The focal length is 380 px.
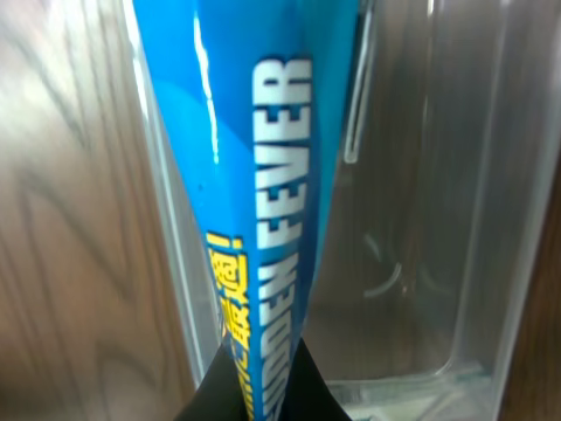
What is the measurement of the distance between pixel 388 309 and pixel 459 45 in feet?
0.565

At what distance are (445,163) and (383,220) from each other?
0.050 meters

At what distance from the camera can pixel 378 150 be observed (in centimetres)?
22.7

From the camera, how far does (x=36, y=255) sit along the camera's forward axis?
0.257 m

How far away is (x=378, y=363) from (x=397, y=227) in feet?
0.373

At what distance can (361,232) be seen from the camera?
248 millimetres

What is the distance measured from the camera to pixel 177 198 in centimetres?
24.0

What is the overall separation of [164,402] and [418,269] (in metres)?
0.230

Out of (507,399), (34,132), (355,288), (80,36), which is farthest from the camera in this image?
(507,399)

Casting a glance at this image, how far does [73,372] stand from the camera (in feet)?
0.980

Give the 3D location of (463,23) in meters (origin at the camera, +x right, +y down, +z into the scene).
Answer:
(0.096, -0.098, 0.201)

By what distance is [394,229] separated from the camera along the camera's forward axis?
24.7 cm

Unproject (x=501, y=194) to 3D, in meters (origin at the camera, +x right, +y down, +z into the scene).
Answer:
(0.136, -0.010, 0.237)

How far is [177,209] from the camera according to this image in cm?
24.3

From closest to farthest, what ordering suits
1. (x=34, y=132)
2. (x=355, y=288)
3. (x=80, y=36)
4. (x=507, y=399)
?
(x=80, y=36) → (x=34, y=132) → (x=355, y=288) → (x=507, y=399)

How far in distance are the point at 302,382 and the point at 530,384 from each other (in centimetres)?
31.7

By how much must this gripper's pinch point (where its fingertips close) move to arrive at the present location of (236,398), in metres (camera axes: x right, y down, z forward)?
(-0.002, -0.005, -0.036)

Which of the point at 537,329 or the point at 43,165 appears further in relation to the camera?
the point at 537,329

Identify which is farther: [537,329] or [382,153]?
[537,329]

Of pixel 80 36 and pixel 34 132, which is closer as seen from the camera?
pixel 80 36

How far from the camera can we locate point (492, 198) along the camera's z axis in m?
0.238

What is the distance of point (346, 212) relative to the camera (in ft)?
0.795

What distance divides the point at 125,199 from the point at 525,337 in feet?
0.971

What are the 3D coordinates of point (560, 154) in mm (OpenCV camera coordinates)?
(164, -33, 228)

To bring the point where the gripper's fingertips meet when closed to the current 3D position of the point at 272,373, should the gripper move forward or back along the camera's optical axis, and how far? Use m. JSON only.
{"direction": "back", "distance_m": 0.039}

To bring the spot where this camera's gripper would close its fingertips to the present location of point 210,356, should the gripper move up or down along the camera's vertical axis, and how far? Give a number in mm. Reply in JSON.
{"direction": "down", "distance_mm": 78}

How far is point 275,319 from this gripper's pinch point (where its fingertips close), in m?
0.047
